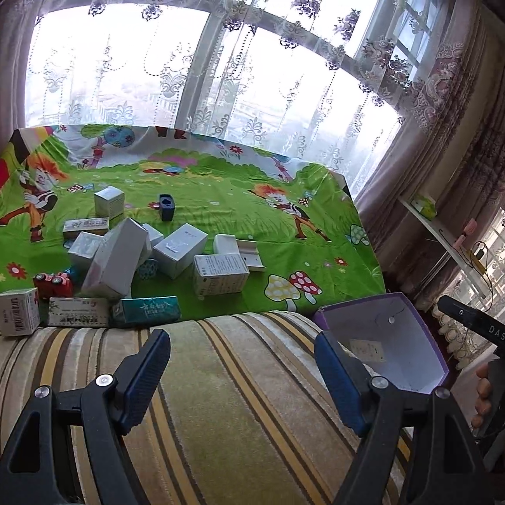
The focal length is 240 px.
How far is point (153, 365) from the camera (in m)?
0.089
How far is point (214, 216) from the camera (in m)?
0.465
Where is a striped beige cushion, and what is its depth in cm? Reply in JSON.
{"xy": [241, 423], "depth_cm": 13.4}
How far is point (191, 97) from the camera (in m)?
0.653
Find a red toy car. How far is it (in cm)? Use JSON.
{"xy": [58, 286], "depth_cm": 21.8}
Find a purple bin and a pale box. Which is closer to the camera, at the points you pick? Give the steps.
Purple bin: at (382, 328), depth ≈ 53.2 cm
Pale box: at (218, 274), depth ≈ 30.2 cm
Compare the depths: 30.2 < 53.2
Closer: pale box
